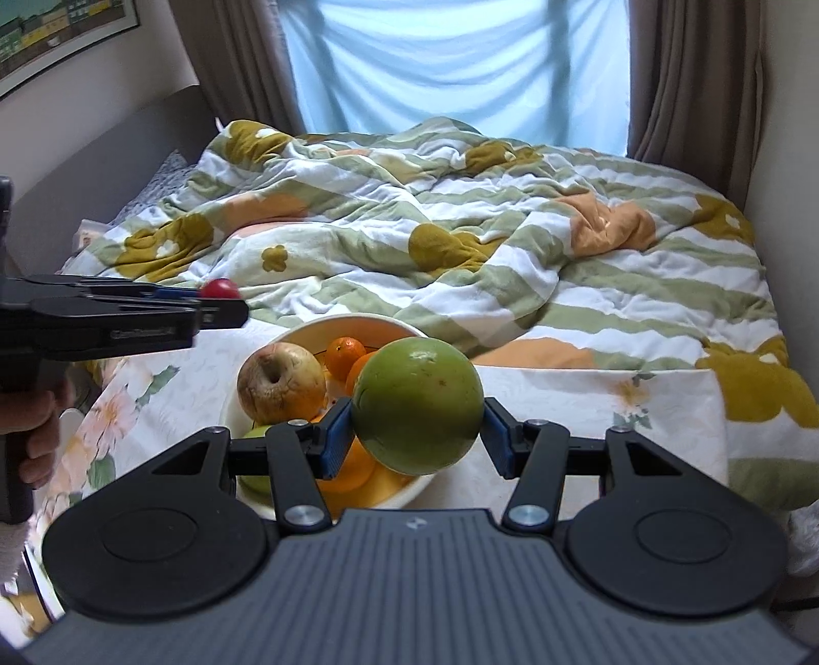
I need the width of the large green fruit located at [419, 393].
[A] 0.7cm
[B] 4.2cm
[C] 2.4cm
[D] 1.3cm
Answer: [B]
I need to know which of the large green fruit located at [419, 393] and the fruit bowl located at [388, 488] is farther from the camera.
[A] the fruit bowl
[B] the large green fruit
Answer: [A]
